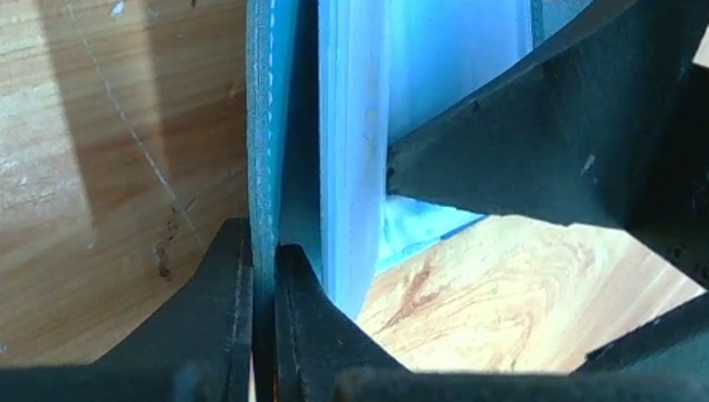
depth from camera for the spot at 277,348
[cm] 8.8 cm.
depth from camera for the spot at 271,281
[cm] 11.2 cm.
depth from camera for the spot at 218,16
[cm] 13.9 cm.
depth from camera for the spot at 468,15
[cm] 18.9 cm.
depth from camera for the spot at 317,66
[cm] 11.0 cm.
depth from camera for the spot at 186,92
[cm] 13.6 cm.
